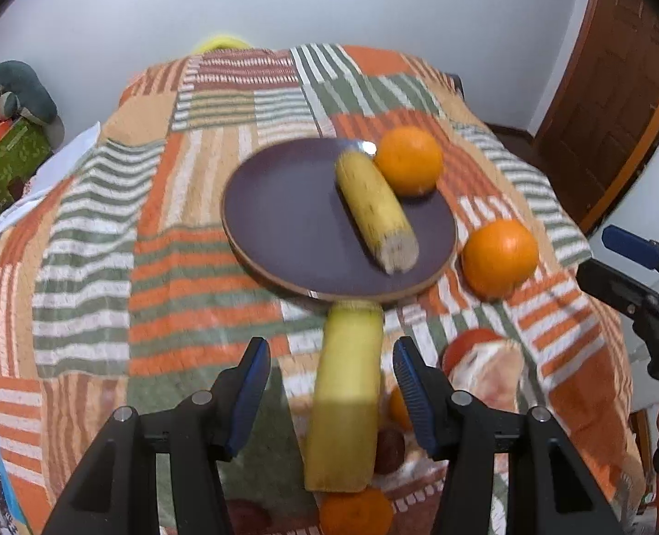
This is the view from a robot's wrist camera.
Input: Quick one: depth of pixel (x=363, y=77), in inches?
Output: Roughly 15.5 in.
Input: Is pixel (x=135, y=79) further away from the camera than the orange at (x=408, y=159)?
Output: Yes.
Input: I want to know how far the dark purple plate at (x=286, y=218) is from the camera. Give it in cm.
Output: Roughly 21.6 cm.
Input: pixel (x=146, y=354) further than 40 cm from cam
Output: No.
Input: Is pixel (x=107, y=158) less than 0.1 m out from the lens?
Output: No.
